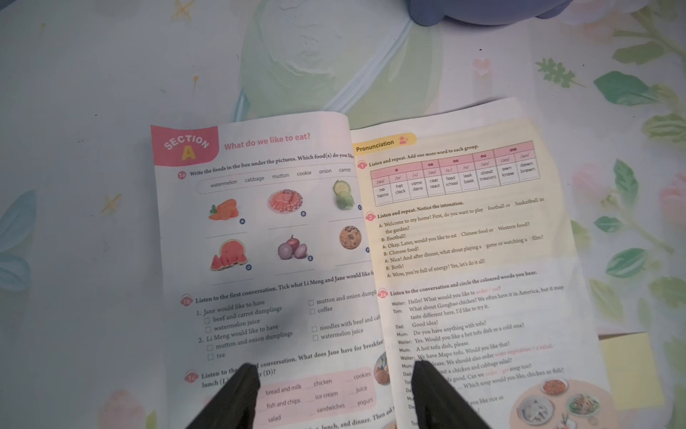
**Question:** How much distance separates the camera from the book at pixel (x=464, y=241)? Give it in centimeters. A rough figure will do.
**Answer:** About 19 centimeters.

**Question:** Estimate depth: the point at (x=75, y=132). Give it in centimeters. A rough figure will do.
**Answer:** About 23 centimeters.

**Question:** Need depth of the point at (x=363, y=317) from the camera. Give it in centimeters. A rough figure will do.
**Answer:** About 19 centimeters.

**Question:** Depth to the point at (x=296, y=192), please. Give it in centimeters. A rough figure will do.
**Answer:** About 19 centimeters.

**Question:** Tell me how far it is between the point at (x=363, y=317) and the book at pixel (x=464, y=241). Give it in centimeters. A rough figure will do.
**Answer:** About 10 centimeters.

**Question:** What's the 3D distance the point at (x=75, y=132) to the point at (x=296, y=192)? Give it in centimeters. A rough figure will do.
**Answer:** About 23 centimeters.

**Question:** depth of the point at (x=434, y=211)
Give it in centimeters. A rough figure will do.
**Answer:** About 20 centimeters.

